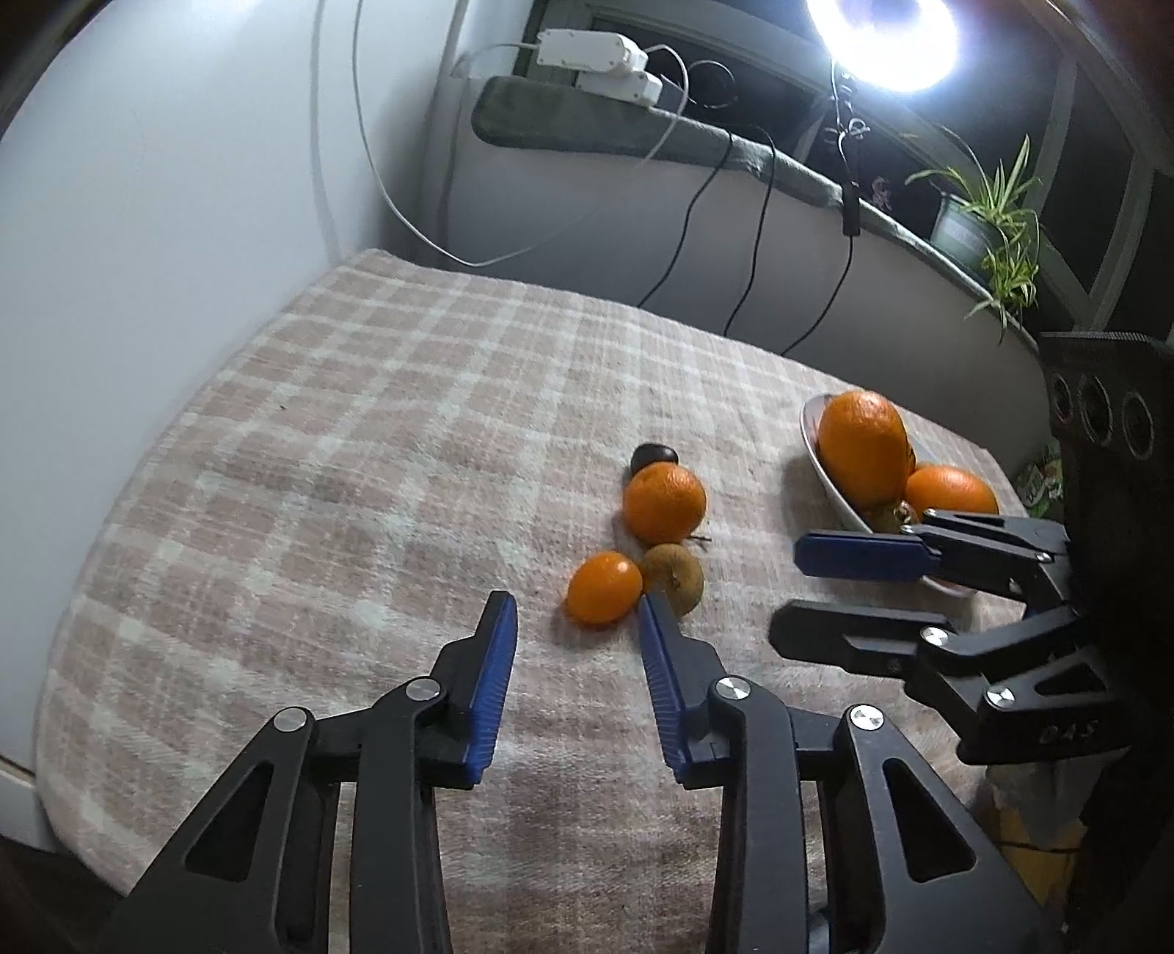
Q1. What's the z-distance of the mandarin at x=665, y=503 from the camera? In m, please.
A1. 0.184

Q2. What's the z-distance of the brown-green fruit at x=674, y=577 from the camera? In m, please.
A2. 0.164

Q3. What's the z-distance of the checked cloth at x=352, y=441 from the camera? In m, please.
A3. 0.194

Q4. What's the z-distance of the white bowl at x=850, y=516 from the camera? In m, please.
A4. 0.201

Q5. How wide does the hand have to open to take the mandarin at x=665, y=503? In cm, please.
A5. 3.8

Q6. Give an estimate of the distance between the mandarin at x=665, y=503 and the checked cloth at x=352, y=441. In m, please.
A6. 0.146

